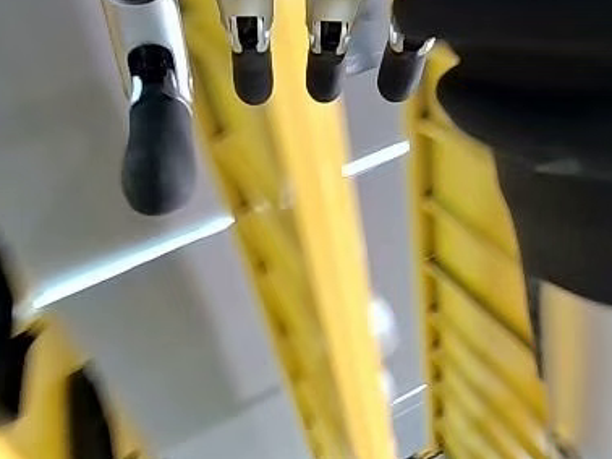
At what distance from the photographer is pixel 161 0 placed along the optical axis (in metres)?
0.11

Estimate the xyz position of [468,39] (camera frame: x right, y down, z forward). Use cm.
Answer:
(1.9, -2.3, 6.1)

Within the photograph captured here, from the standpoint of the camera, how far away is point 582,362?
71 millimetres

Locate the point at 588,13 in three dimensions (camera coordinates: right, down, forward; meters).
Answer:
(0.027, -0.021, 0.051)

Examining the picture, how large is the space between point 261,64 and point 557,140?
15.1cm

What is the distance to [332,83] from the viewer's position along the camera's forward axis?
21.0cm

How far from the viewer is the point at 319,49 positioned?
0.625 feet

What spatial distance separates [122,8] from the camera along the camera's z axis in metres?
0.11

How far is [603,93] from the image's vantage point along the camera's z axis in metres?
0.06

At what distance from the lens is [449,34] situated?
63 mm

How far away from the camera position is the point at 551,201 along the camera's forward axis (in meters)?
0.06

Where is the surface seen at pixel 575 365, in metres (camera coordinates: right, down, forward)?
(0.036, 0.018, 0.072)

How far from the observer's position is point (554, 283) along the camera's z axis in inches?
2.74
